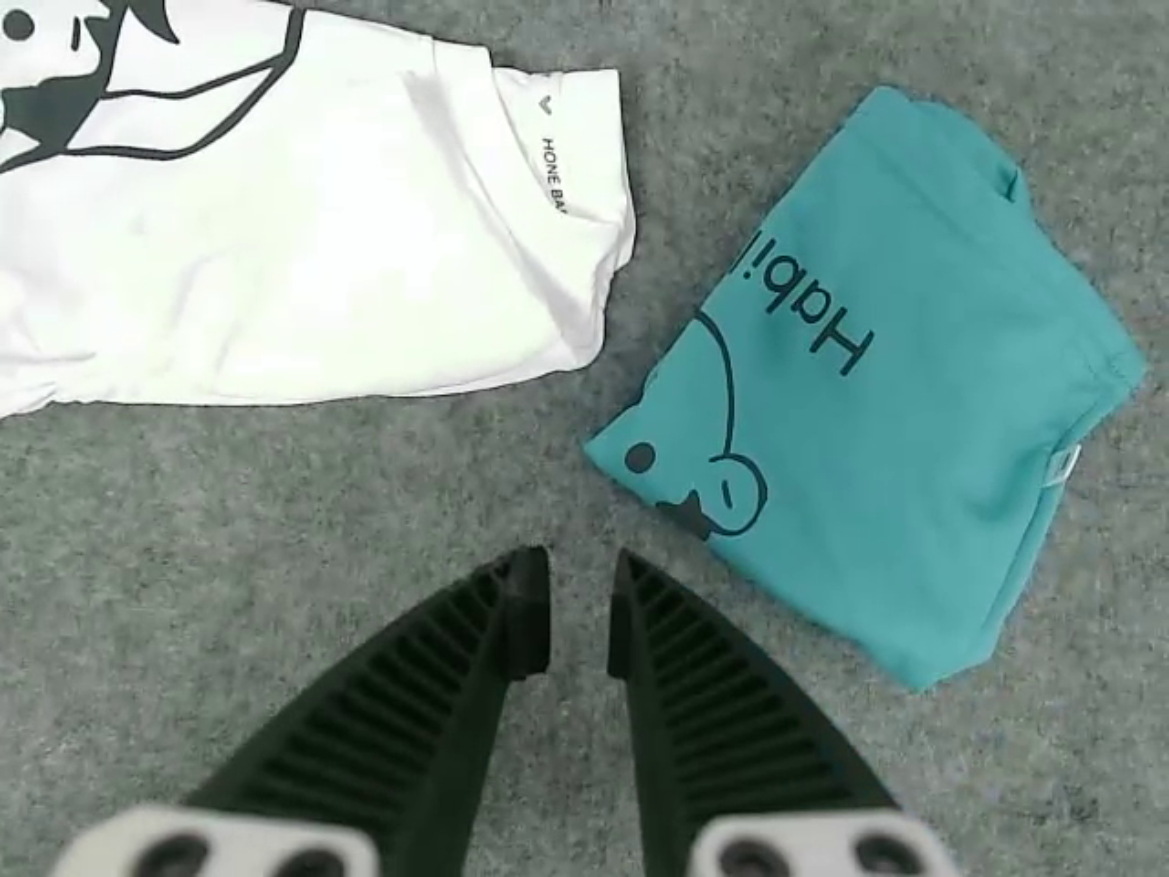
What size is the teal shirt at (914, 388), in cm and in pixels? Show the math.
True size ≈ 15.9 cm
Edges: (760, 585), (1040, 229)
Apparent size = √((1040 − 760)² + (585 − 229)²) = 453 px
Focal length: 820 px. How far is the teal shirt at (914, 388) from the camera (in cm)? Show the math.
Distance from the camera = focal length × true size ÷ apparent size = 820 × 15.9 ÷ 453 = 28.8 cm
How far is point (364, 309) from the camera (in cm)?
26.9
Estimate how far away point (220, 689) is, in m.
0.271
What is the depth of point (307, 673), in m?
0.275
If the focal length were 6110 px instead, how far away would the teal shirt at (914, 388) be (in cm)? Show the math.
Distance from the camera = focal length × true size ÷ apparent size = 6110 × 15.9 ÷ 453 = 214.5 cm
